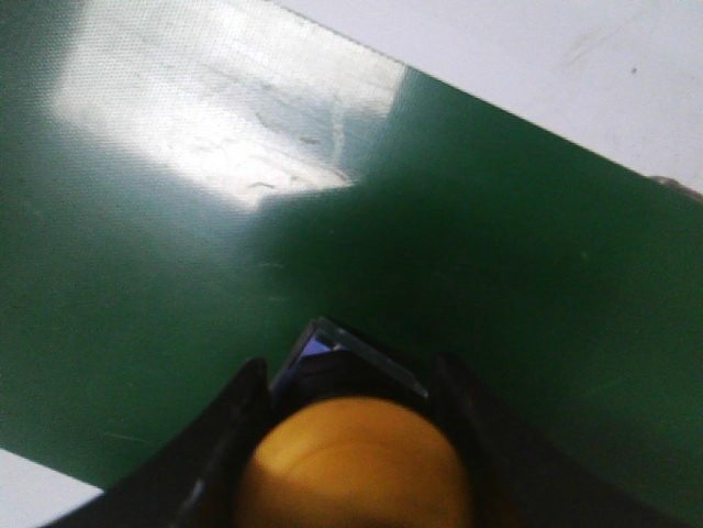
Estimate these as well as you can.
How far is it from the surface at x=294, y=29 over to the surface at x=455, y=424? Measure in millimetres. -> My estimate is 116 millimetres.
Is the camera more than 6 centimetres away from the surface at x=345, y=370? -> yes
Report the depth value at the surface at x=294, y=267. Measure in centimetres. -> Estimated at 15.9 centimetres.
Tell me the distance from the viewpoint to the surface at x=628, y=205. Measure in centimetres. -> Around 16.1 centimetres.
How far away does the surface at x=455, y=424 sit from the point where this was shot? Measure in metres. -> Approximately 0.094 metres.
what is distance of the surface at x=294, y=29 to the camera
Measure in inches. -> Maybe 6.1 inches.
